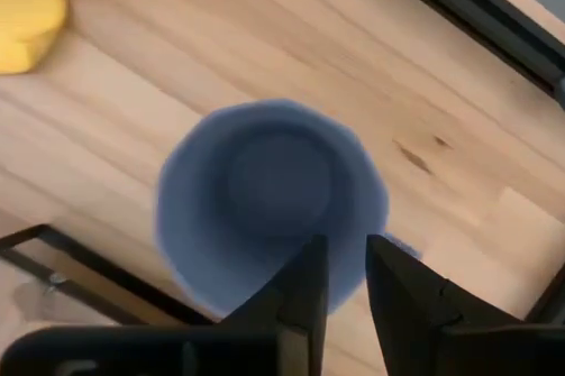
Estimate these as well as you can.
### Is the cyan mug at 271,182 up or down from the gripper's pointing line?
down

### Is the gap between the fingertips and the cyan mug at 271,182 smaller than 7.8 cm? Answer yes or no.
no

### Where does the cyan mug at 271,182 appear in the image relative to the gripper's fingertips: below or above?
above

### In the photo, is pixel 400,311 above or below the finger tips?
below

